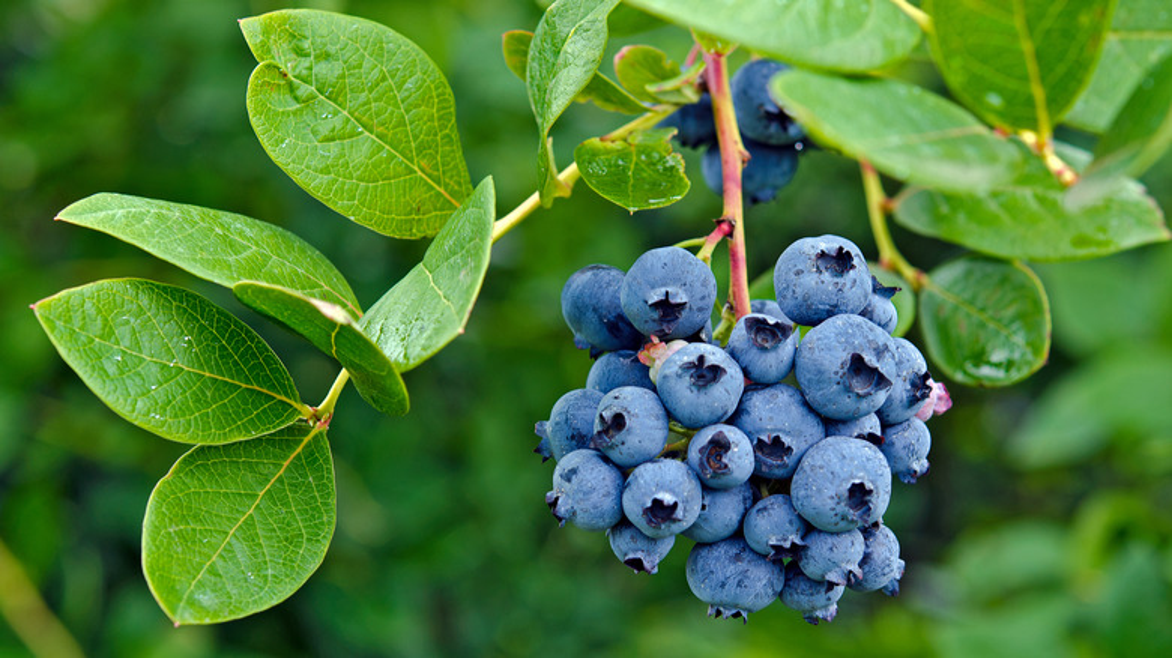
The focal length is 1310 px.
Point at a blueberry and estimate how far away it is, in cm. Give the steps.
Position in the image: (845, 367)
Edges: (834, 418), (857, 316)
Apparent span = sqrt((857 - 834)**2 + (418 - 316)**2) = 105 px
Real span ~ 1.6 cm
Depth = focal length * real span / apparent span = 1310 * 1.6 / 105 = 20.0 cm
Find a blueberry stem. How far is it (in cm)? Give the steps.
Position in the image: (729, 176)
Edges: (717, 53), (744, 314)
Apparent span = sqrt((744 - 717)**2 + (314 - 53)**2) = 262 px
Real span ~ 4.3 cm
Depth = focal length * real span / apparent span = 1310 * 4.3 / 262 = 21.5 cm
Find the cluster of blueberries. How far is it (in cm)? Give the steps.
Position in the image: (744, 425)
Edges: (576, 341), (909, 482)
Apparent span = sqrt((909 - 576)**2 + (482 - 341)**2) = 362 px
Real span ~ 5.6 cm
Depth = focal length * real span / apparent span = 1310 * 5.6 / 362 = 20.3 cm
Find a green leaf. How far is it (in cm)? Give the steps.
Position in the image: (214, 245)
Edges: (69, 206), (349, 284)
Apparent span = sqrt((349 - 69)**2 + (284 - 206)**2) = 291 px
Real span ~ 4.5 cm
Depth = focal length * real span / apparent span = 1310 * 4.5 / 291 = 20.3 cm
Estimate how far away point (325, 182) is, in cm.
22.1
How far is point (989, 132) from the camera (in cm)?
18.7
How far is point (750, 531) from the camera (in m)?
0.20
